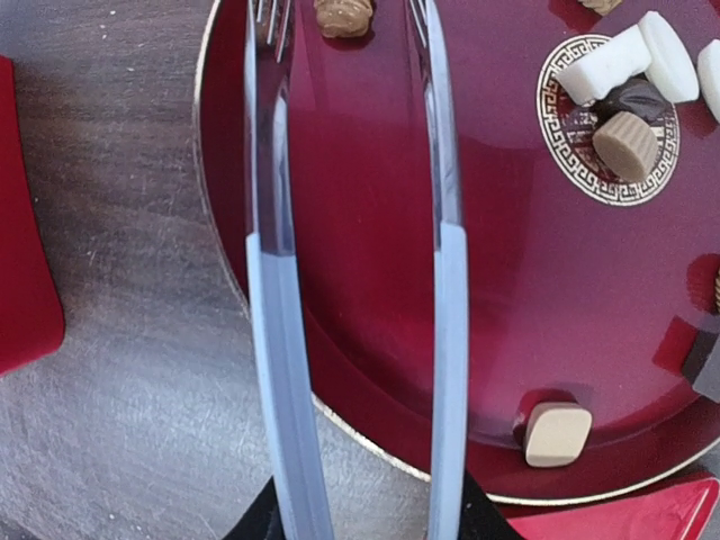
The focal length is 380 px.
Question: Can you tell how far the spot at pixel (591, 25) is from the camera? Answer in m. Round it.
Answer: Looks like 0.11m.

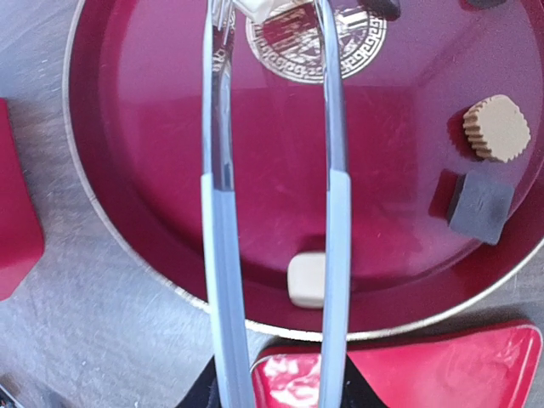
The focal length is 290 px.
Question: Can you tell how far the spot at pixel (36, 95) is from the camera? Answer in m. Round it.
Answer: Looks like 0.18m.

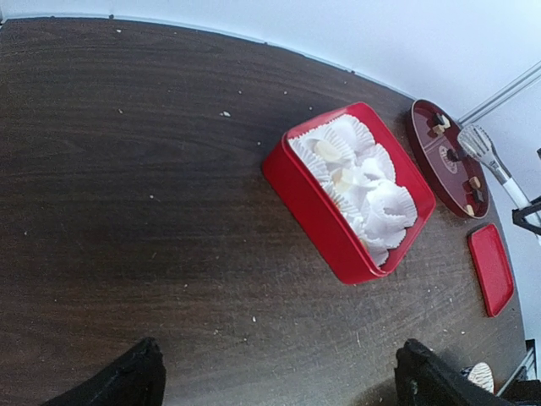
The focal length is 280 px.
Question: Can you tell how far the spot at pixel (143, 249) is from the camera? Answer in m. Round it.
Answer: Looks like 0.23m.

